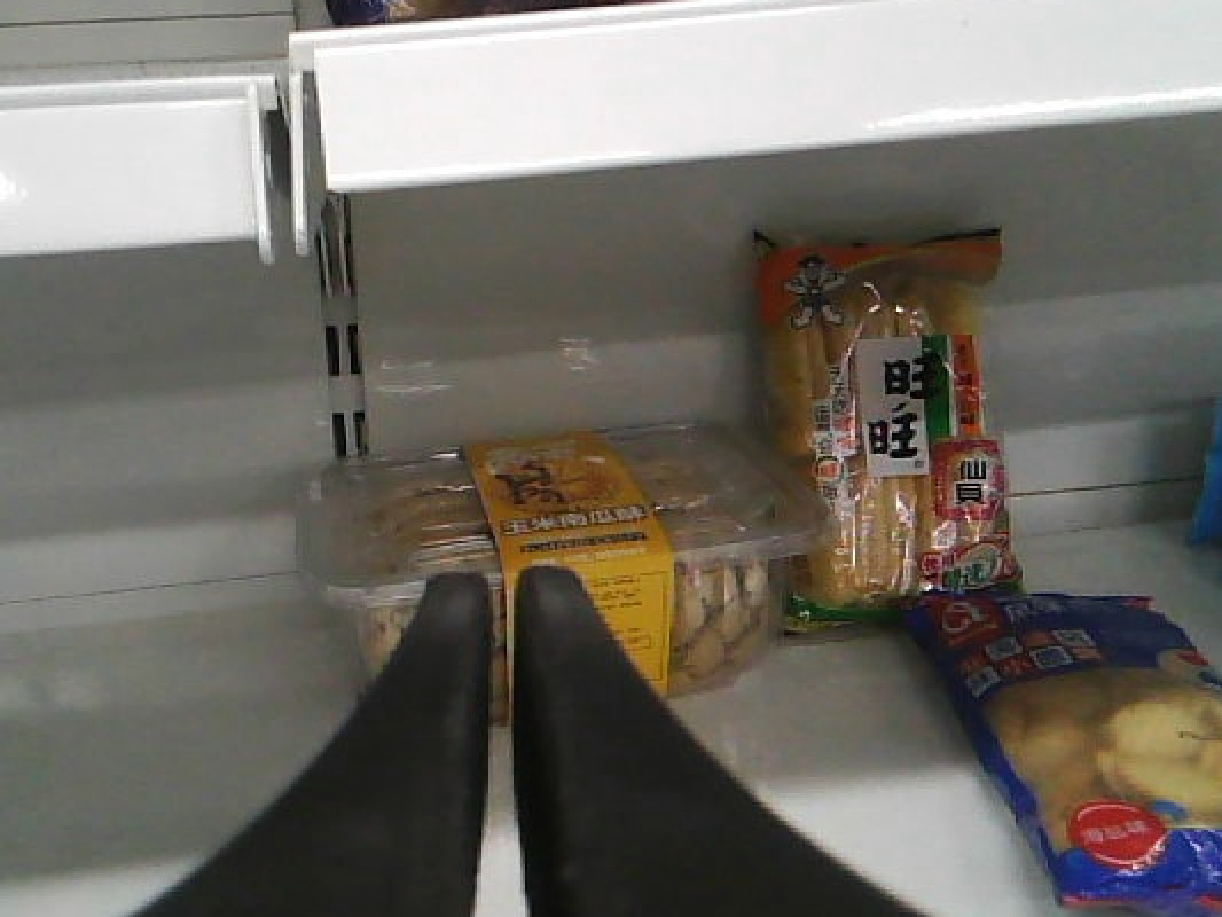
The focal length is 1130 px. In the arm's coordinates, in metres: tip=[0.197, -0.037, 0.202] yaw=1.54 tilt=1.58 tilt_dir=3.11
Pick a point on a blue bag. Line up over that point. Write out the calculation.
Blue bag: pixel (1092, 739)
Spot straight below the gripper: (494, 660)
Offset right in the picture ~ 0.220 m
Offset up in the picture ~ 0.253 m, after correcting for the viewing angle (in raw pixels, the point is below the landing spot)
Picture right, in the arm's axes = (cos(yaw), sin(yaw)) = (cos(1.54), sin(1.54)) = (0.031, 1.000)
Picture up, in the arm's axes = (-sin(yaw), cos(yaw)) = (-1.000, 0.031)
Move = offset right * picture right + offset up * picture up = 0.220 * (0.031, 1.000) + 0.253 * (-1.000, 0.031) = (-0.246, 0.228) m
Goal = tip + move = (0.197, -0.037) + (-0.246, 0.228) = (-0.049, 0.191) m
Length of the move = sqrt((-0.246)**2 + 0.228**2) = 0.335 m
Lined up before the move (within 0.02 m)? 0.335 >= 0.02, so no
